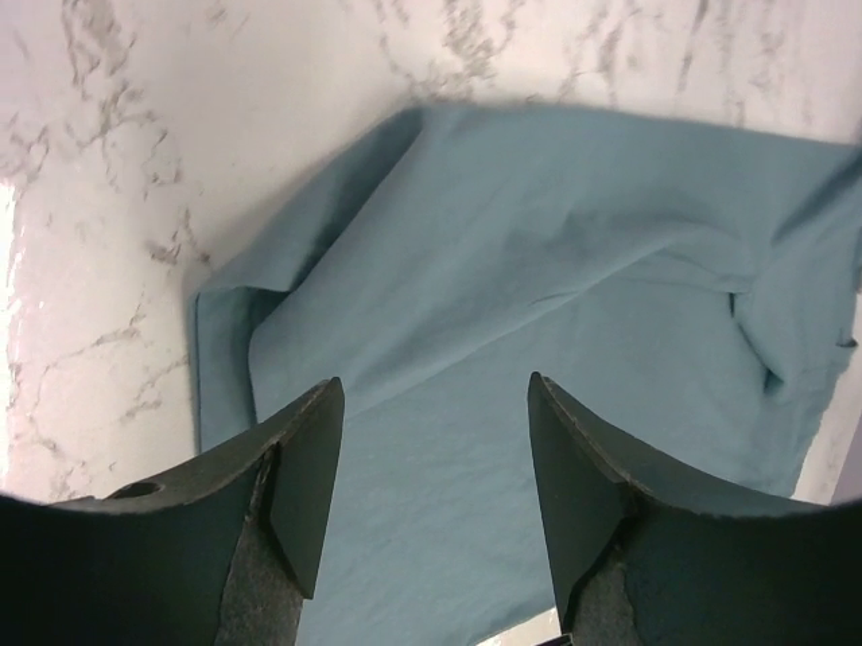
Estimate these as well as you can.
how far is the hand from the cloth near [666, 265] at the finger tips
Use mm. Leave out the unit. 295
